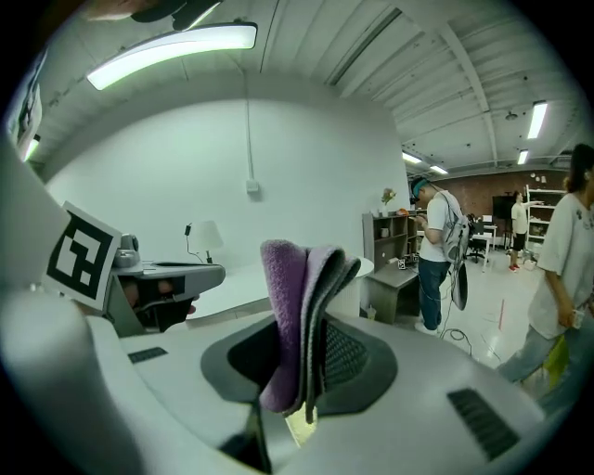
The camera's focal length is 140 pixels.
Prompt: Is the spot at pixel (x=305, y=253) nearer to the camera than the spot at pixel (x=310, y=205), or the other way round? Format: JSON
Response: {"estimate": "spot at pixel (x=305, y=253)"}

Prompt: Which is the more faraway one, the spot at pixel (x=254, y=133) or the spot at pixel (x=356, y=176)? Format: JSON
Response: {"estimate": "spot at pixel (x=356, y=176)"}

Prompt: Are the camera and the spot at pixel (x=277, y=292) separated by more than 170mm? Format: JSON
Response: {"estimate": false}

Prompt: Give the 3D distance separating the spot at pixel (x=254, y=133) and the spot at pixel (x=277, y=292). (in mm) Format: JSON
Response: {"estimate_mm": 1282}

